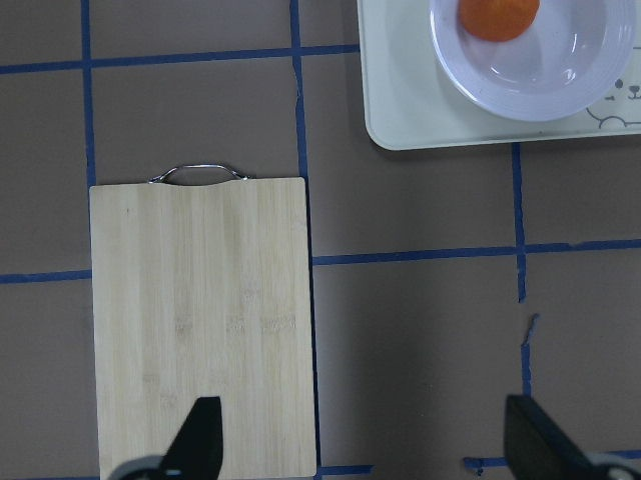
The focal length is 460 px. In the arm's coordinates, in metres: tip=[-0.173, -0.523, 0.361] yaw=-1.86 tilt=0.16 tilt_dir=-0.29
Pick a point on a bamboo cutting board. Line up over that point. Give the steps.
Bamboo cutting board: at (201, 267)
Going straight down, the gripper lands at: (337, 307)
Error right in the picture ≈ -0.152 m
Error up in the picture ≈ 0.048 m
Picture right, in the arm's axes = (cos(yaw), sin(yaw)) = (cos(-1.86), sin(-1.86)) = (-0.285, -0.958)
Picture up, in the arm's axes = (-sin(yaw), cos(yaw)) = (0.958, -0.285)
Move = error right * picture right + error up * picture up = -0.152 * (-0.285, -0.958) + 0.048 * (0.958, -0.285) = (0.089, 0.132) m
Goal = tip + move = (-0.173, -0.523) + (0.089, 0.132) = (-0.084, -0.391) m
Length of the move = sqrt(0.089^2 + 0.132^2) = 0.159 m
Lined up already (within 0.02 m)? 0.159 >= 0.02, so no
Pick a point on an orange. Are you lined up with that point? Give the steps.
Orange: at (495, 20)
Going straight down, the gripper lands at: (337, 307)
Error right in the picture ≈ 0.162 m
Error up in the picture ≈ 0.293 m
Picture right, in the arm's axes = (cos(yaw), sin(yaw)) = (cos(-1.86), sin(-1.86)) = (-0.285, -0.958)
Picture up, in the arm's axes = (-sin(yaw), cos(yaw)) = (0.958, -0.285)
Move = error right * picture right + error up * picture up = 0.162 * (-0.285, -0.958) + 0.293 * (0.958, -0.285) = (0.235, -0.239) m
Goal = tip + move = (-0.173, -0.523) + (0.235, -0.239) = (0.062, -0.762) m
Length of the move = sqrt(0.235^2 + (-0.239)^2) = 0.335 m
Lined up (within 0.02 m)? 0.335 >= 0.02, so no
